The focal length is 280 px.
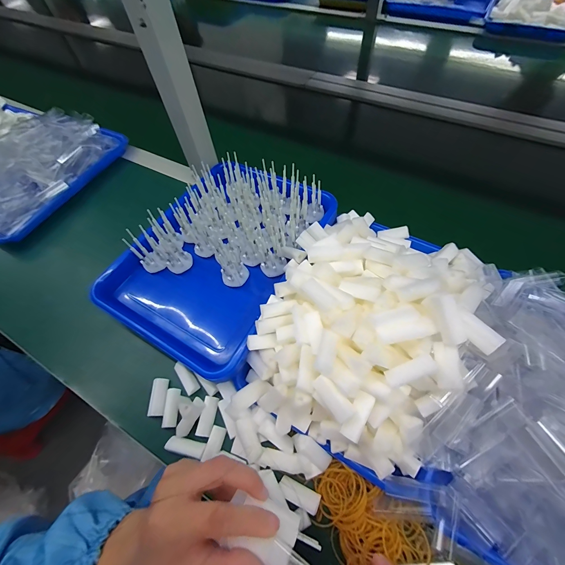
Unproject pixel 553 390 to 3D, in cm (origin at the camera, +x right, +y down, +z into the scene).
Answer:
(25.0, 10.0, 25.5)

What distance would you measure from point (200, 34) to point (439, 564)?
2.254 metres

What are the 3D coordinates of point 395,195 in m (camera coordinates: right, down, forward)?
(0.626, -0.483, 1.531)

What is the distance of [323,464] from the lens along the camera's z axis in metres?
0.308

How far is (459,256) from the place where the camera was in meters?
0.378

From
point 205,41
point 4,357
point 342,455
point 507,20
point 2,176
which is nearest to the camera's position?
point 342,455

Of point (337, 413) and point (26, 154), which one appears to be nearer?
point (337, 413)

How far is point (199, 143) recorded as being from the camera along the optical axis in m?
0.482

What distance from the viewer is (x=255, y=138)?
1606 mm

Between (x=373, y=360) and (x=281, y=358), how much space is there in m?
0.099

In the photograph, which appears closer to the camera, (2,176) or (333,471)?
(333,471)

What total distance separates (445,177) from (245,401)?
57.08 inches

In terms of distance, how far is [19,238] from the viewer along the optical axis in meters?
0.518

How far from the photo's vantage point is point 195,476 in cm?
21.0

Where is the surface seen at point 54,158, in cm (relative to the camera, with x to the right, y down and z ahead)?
(-46.8, -25.4, 56.8)

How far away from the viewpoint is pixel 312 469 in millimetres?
305

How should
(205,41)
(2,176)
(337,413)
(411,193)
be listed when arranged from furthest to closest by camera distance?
(205,41) > (411,193) > (2,176) > (337,413)

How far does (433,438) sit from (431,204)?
4.617ft

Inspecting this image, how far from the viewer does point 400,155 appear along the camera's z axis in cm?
135.5

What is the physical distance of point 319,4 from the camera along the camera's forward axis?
3.567 feet

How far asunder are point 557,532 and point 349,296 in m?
0.269

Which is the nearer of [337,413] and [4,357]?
[337,413]

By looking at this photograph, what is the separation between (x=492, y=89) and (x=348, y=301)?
68.55 inches
